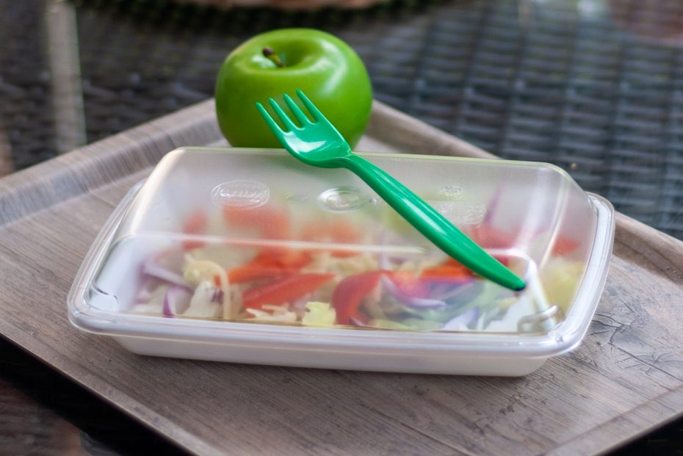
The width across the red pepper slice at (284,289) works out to 0.4 inches.
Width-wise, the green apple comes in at 3.2 inches.
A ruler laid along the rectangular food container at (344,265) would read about 8.8 inches.
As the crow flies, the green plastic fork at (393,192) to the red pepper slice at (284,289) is 2.8 inches.
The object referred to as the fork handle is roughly 3.7 inches long.
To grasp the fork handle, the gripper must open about 0.4 inches.
